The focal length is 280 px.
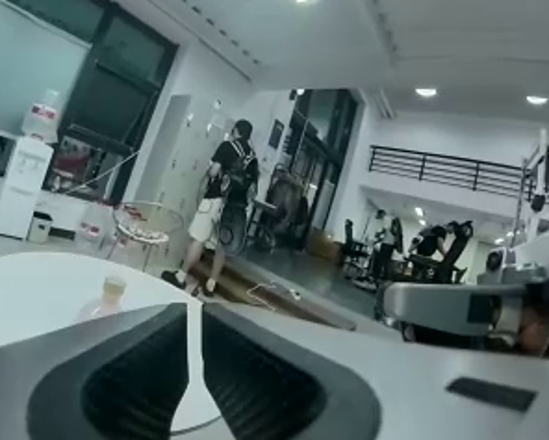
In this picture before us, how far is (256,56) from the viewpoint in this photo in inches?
132.82

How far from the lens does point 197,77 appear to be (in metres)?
2.964

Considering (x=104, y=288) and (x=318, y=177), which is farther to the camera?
(x=318, y=177)

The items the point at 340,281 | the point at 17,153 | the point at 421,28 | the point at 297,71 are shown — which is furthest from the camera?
the point at 340,281

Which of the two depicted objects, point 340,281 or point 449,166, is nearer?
point 340,281

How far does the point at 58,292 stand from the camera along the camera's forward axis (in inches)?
15.89

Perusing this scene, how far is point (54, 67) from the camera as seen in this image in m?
1.882

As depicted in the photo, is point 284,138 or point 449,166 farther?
point 449,166

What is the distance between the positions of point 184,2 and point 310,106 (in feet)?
12.325

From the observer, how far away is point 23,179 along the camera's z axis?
155.8 cm

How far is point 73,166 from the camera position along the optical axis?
2.360m

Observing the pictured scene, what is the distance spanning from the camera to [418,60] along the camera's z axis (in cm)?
257.9

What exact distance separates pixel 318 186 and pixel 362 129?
2189 millimetres

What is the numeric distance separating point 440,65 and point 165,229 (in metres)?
3.172

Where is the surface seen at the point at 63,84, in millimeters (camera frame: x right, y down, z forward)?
(-2044, -1324, 2021)

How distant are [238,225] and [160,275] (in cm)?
88.4

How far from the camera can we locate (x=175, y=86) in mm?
2760

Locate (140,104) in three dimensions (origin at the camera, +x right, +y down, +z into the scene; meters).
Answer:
(-1.508, -1.318, 2.758)

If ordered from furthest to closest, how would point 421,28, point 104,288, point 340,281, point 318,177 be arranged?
point 318,177 > point 340,281 > point 421,28 > point 104,288

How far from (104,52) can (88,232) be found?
1927 millimetres

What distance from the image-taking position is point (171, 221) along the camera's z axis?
264.2cm

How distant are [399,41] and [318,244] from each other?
194.61 inches

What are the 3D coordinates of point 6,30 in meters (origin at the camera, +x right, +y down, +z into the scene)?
(-2.326, -1.672, 1.369)
